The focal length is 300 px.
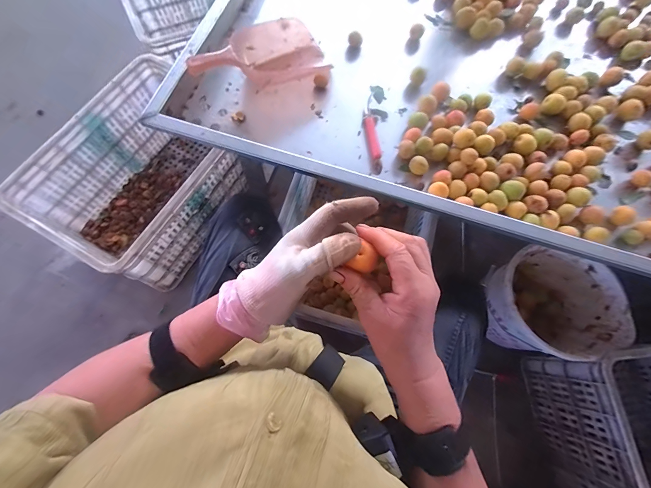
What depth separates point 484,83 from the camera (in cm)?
77.5

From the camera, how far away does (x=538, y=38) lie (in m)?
0.739

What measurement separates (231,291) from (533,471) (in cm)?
104.2

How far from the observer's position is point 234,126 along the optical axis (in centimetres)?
62.6

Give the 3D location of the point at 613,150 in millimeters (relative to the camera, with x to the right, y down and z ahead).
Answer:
(631, -205, 666)

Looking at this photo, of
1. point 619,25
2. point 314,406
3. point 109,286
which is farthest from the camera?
point 109,286

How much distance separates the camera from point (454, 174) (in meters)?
0.591

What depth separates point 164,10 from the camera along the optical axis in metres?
1.091

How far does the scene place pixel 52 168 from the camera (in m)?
0.763

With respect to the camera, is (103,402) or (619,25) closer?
(103,402)

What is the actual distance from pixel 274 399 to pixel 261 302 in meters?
0.079

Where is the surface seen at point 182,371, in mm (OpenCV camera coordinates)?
(-128, 114, 273)

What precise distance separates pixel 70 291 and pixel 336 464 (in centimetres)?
107.3

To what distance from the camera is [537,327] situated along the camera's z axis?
844 mm

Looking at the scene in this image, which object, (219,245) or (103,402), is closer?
(103,402)

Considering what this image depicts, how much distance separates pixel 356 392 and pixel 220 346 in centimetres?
15.8

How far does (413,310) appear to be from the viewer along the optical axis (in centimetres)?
25.1

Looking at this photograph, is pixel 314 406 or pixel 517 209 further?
pixel 517 209

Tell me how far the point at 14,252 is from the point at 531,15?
5.234 feet

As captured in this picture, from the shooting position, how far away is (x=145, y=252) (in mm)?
708

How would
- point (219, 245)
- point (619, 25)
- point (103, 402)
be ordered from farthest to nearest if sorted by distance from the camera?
point (619, 25), point (219, 245), point (103, 402)

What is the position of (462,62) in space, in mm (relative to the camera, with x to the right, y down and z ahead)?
(350, -463, 774)

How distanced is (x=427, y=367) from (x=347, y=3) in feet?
2.937
